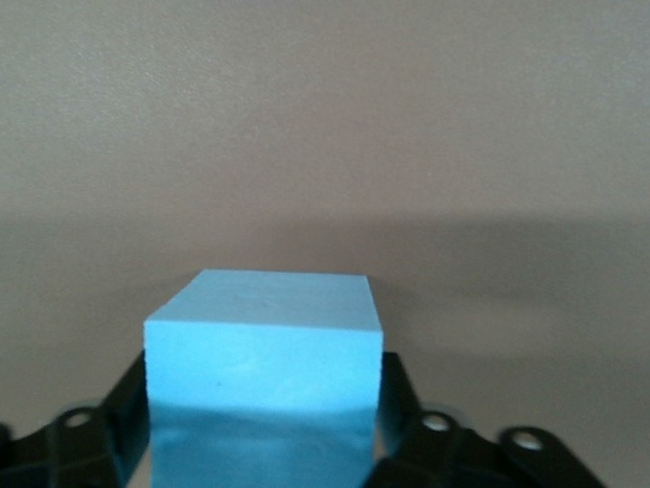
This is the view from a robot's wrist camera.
1. What distance lies between the block at (266,358) and the tips of the gripper in millimeters?
52
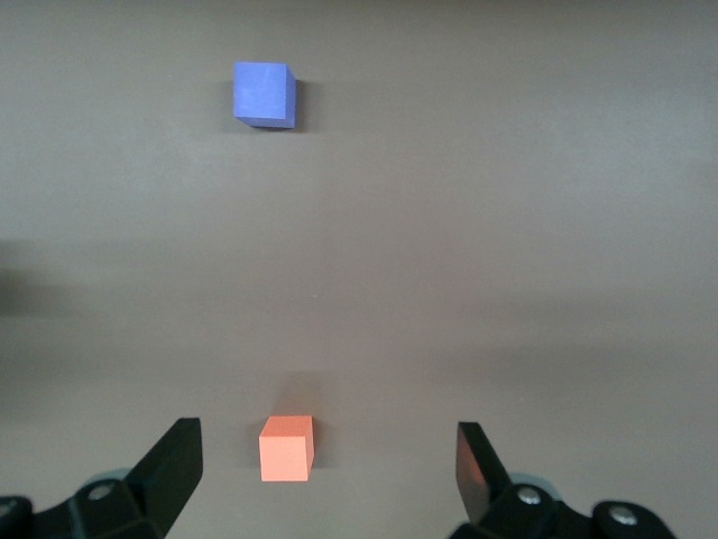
2. What distance lies between the blue block at (265,87) and the tips of the gripper in millimeters?
432
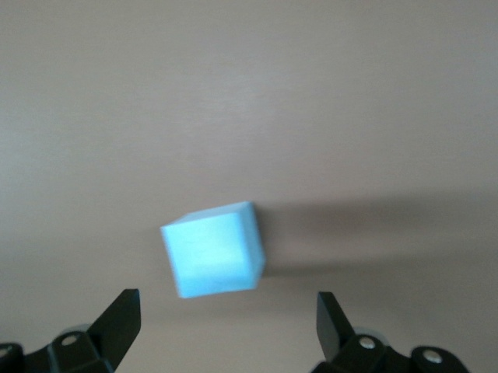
3. What distance lies between the blue block at (213,244) and the tips of the gripper in millimeters?
64
